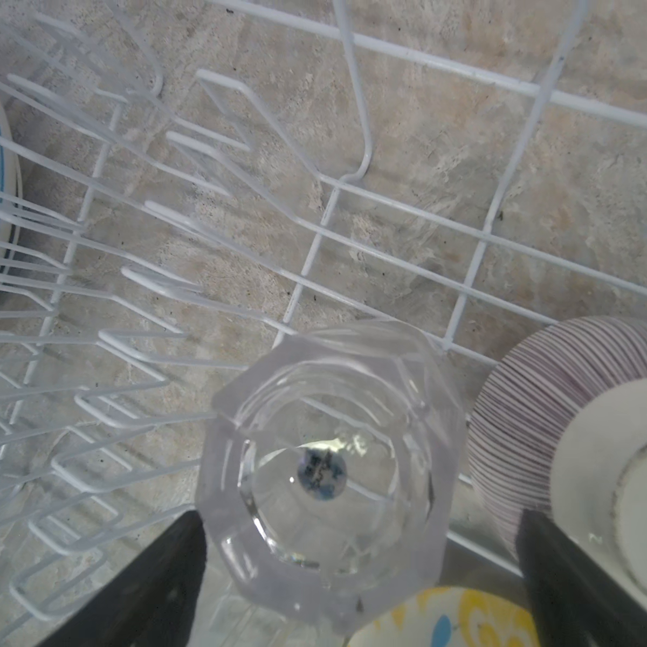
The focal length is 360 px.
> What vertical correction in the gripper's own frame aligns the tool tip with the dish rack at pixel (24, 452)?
9.9 cm down.
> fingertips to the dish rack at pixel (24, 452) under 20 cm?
No.
